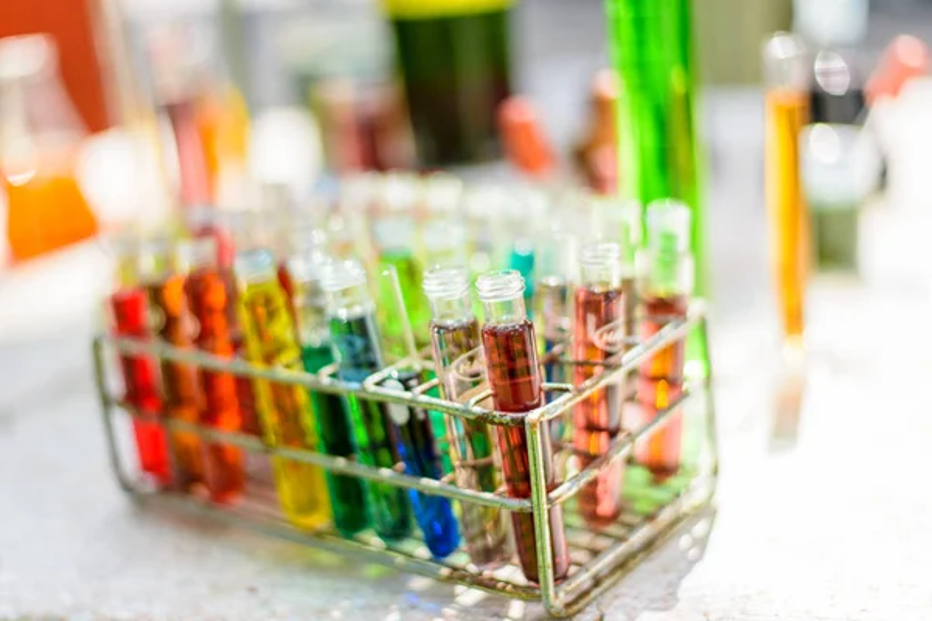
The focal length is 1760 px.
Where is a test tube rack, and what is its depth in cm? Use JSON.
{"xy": [457, 567], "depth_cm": 72.9}
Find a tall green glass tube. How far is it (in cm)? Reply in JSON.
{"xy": [325, 401], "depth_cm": 76.4}
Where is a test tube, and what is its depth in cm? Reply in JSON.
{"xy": [786, 176], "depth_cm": 89.6}
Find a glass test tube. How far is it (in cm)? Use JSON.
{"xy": [519, 398], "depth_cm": 69.1}
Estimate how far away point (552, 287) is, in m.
0.759
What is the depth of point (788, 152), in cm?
89.3
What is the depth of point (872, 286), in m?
0.998
